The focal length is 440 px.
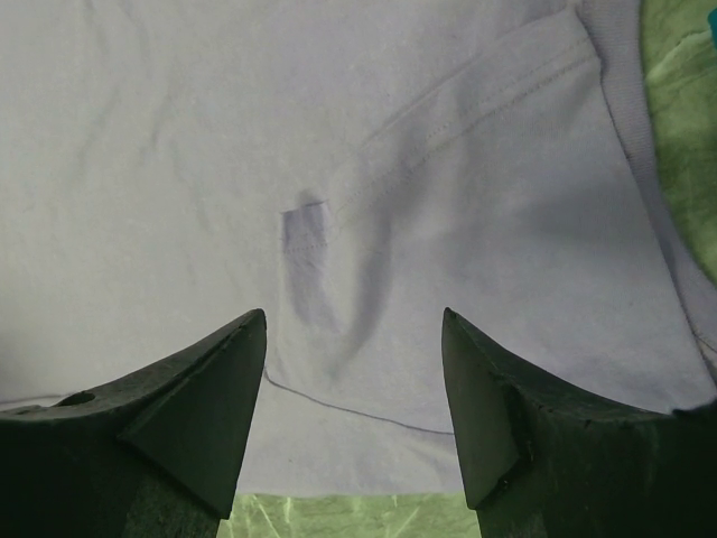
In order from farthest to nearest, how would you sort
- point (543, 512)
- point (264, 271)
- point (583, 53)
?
point (264, 271) > point (583, 53) > point (543, 512)

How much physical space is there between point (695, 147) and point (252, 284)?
0.703 ft

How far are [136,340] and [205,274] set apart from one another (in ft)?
0.298

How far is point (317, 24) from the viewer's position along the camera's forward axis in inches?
7.49

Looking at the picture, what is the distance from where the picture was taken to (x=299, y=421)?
0.276m

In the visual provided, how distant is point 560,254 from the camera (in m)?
0.188

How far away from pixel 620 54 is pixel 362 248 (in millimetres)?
131

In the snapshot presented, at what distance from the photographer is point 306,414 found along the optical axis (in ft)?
0.892

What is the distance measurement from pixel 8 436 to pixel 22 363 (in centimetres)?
41.5

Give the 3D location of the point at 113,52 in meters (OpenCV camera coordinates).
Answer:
(-0.135, -0.114, 0.232)

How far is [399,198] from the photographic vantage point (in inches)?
8.04

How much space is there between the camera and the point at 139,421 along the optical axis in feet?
0.225

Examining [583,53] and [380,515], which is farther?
[380,515]

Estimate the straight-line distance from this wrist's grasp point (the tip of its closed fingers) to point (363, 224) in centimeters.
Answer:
7.7

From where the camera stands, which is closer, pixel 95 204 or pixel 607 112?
pixel 607 112

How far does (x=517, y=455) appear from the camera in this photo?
7.2 centimetres

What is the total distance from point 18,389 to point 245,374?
1.266 ft

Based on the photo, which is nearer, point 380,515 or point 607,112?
point 607,112

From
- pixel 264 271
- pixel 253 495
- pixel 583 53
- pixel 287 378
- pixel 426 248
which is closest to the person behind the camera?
pixel 583 53

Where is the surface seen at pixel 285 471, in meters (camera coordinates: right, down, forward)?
(-0.056, 0.139, 0.297)

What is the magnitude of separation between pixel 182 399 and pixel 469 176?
14.7cm

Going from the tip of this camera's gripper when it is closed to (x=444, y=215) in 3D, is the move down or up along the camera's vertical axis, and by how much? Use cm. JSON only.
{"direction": "up", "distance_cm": 4.2}

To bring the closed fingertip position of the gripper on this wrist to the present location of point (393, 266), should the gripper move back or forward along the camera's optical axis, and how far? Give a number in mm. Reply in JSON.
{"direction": "forward", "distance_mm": 68}

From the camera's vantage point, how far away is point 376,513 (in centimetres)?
28.0

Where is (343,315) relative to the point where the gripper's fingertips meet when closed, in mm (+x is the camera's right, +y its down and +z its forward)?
(-8, 8, 87)

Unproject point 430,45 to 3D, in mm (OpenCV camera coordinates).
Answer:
(26, -90, 178)

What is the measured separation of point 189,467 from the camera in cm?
8.7
